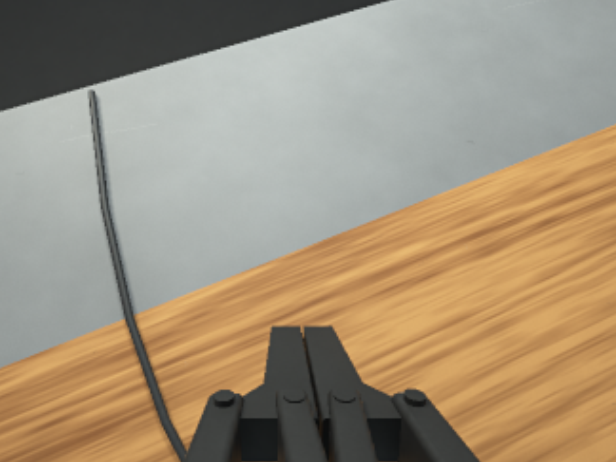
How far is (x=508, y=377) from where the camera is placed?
0.18 meters

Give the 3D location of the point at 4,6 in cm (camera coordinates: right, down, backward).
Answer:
(-127.1, -93.2, -149.9)

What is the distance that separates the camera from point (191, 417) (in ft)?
0.51

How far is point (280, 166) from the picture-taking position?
21.7 cm

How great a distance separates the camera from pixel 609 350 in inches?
7.38

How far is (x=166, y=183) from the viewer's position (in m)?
0.21

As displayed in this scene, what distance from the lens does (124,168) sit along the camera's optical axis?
20.8 centimetres

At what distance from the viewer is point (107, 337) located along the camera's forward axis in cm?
16.7

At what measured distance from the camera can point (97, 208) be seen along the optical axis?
0.641 ft

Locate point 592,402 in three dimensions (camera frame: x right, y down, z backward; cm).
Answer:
(12.3, 7.6, -17.7)

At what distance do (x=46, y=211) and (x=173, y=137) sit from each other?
0.08m

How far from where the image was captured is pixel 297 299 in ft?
0.60

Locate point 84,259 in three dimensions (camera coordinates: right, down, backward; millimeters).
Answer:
(-116, 15, -182)
